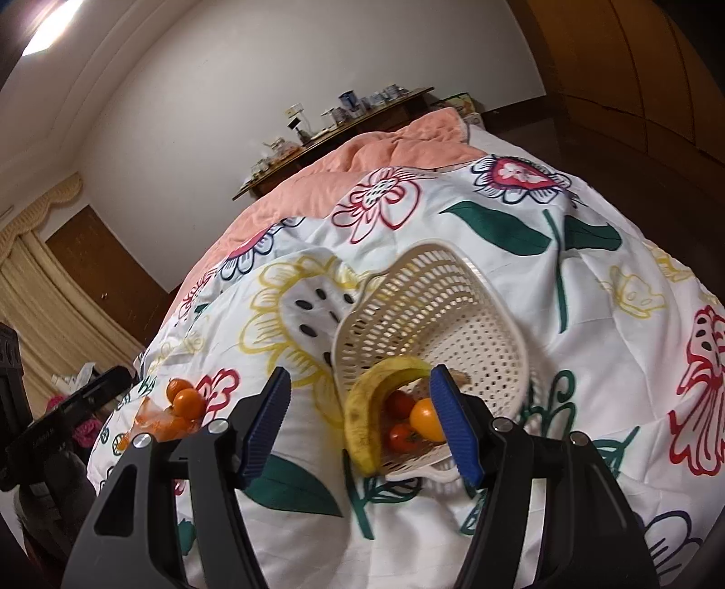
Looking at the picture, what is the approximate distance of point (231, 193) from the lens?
2.727 metres

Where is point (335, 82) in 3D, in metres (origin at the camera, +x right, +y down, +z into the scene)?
(-0.230, -2.041, 2.040)

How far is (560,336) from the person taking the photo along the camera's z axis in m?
0.182

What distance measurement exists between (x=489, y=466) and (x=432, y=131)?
3.938 feet

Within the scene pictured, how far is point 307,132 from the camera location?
2374 millimetres

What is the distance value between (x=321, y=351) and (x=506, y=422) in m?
0.215

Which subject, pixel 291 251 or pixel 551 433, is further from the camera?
pixel 291 251

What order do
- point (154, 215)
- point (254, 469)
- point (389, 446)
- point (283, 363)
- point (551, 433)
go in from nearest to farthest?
1. point (254, 469)
2. point (551, 433)
3. point (389, 446)
4. point (283, 363)
5. point (154, 215)

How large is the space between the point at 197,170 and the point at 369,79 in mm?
2055

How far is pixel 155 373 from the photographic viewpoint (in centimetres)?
36.6

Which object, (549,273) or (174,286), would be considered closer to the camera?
(549,273)

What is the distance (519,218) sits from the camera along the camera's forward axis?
0.291 m

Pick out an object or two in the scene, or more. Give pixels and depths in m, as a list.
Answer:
- cream perforated plastic basket [434, 317]: 0.273 m

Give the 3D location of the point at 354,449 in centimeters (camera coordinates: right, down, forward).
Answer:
(-0.5, 11.5, 19.1)

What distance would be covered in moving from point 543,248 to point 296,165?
236.6 centimetres

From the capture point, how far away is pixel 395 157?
2.558ft

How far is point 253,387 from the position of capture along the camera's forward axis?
8.46 inches

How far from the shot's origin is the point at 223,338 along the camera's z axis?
0.301m
